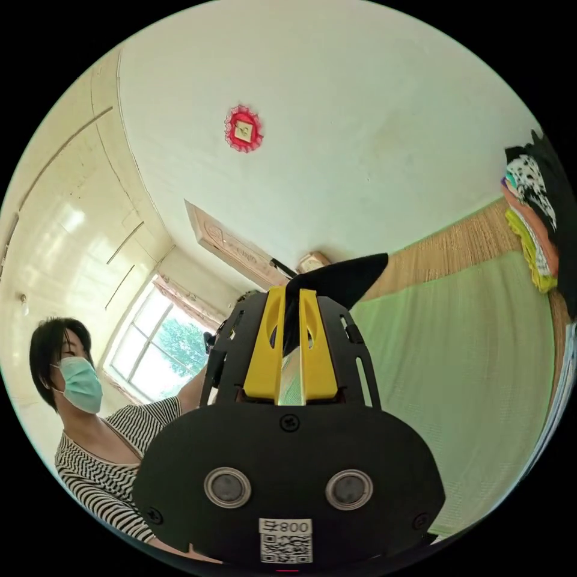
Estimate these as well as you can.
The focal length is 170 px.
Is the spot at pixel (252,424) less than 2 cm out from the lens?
No
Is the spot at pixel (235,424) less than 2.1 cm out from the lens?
No
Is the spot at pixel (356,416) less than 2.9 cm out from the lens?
No
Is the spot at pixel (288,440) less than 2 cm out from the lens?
No
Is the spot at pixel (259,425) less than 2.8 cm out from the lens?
No
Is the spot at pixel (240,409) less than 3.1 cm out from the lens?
No
